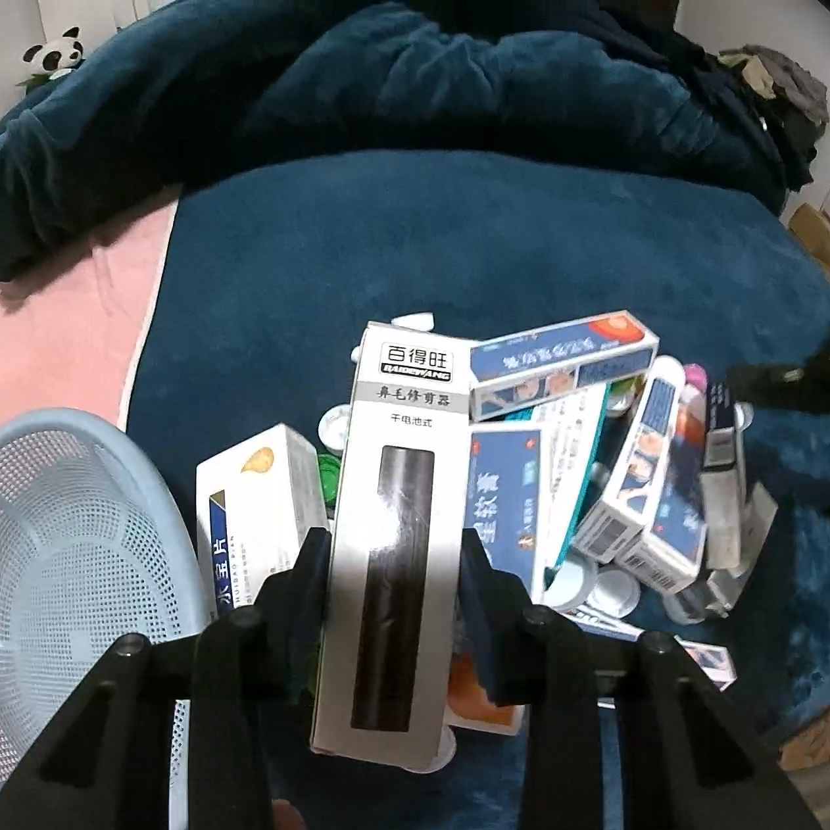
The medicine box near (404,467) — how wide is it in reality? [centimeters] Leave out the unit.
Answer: 3.6
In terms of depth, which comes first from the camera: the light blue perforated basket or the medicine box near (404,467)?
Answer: medicine box
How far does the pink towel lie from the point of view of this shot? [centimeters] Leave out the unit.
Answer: 28.8
